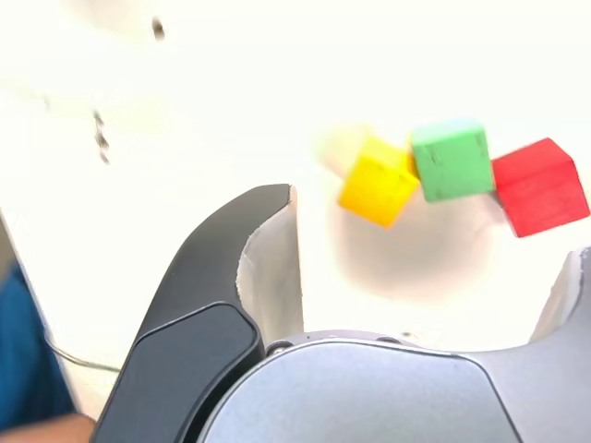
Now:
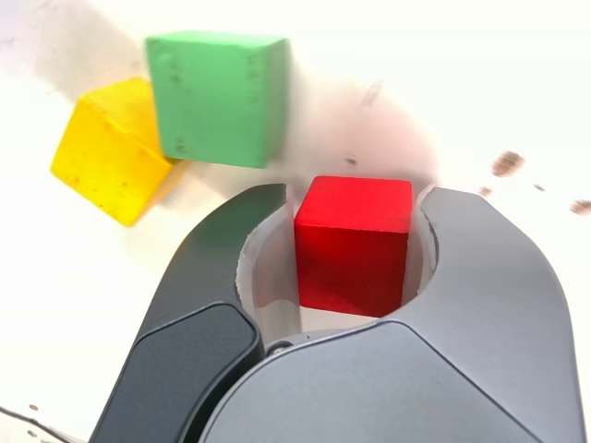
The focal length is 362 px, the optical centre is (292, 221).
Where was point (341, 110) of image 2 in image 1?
[511, 119]
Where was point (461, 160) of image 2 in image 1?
out of view
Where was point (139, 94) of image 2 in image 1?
[378, 146]
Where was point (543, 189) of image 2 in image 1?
out of view
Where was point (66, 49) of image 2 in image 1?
[320, 133]
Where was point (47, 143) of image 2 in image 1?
[303, 194]
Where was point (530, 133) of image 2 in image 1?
out of view
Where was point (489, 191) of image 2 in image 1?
out of view
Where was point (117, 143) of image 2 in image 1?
[385, 176]
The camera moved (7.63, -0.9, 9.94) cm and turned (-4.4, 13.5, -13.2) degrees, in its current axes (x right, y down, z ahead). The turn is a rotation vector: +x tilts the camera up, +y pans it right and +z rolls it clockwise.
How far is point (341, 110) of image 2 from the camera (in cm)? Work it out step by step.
Match in image 1: (511, 119)
Lens distortion: small
Corrected for the turn = (511, 119) rotated by (4.4, -13.5, 13.2) degrees = (429, 141)
Disparity in x = 429 - 341 = 88 px
Pixels from centre = 429 - 292 = 137 px
Depth = (focal length * move right - pixels from centre * move ahead) / disparity = (362 * 7.63 - 137 * 9.94) / 88 = (2762.06 - 1361.78) / 88 = 1400.28 / 88 = 15.9 cm
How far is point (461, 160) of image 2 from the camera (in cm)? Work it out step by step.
Match in image 1: out of view, so can't triangulate
Depth by eye ~ 15.4 cm
